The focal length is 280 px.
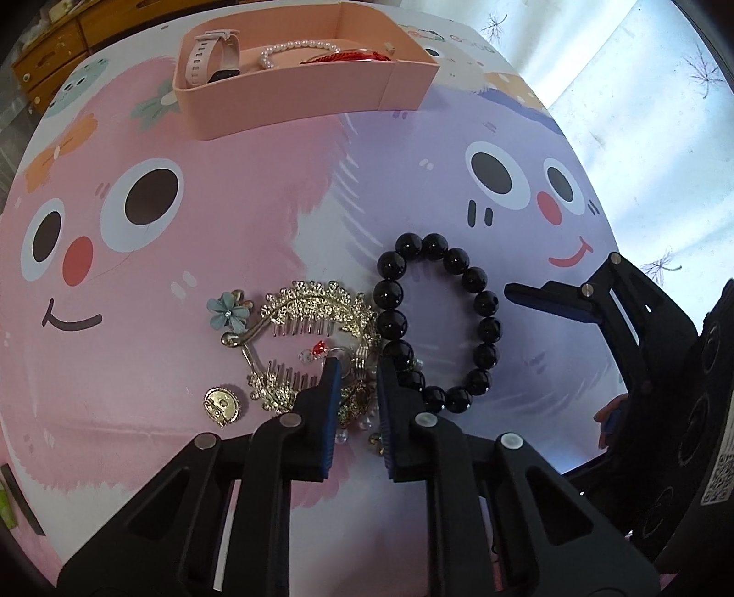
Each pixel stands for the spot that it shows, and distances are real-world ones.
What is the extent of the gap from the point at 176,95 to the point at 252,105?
5.3cm

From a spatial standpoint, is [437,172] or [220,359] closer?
[220,359]

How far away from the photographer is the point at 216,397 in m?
0.127

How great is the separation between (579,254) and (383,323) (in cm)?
21.6

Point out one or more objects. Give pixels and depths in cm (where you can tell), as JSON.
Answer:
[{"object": "pink watch", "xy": [211, 57]}, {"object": "bench", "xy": [229, 256], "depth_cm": 14.6}, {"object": "gold hair comb", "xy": [317, 312], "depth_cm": 14.9}, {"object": "round gold pendant", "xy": [221, 404], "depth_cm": 12.6}, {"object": "pearl bracelet", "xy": [298, 46]}, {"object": "red cord bracelet", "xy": [344, 56]}]

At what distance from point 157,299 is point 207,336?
0.130ft

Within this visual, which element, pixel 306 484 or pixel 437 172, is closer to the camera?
pixel 306 484

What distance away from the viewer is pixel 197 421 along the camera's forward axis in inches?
4.79

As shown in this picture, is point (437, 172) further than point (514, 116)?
No

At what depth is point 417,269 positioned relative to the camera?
0.551 ft

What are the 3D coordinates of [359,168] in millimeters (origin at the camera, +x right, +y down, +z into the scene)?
(-1, -82, 178)

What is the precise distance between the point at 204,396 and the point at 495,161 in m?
0.277

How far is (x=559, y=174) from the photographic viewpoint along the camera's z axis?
0.775ft

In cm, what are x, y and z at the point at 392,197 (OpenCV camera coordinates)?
(2.1, -6.0, 17.7)

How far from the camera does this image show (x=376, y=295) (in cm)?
15.3

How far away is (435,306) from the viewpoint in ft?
0.541

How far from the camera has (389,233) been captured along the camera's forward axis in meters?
0.170

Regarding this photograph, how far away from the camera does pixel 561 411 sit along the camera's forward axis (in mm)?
168
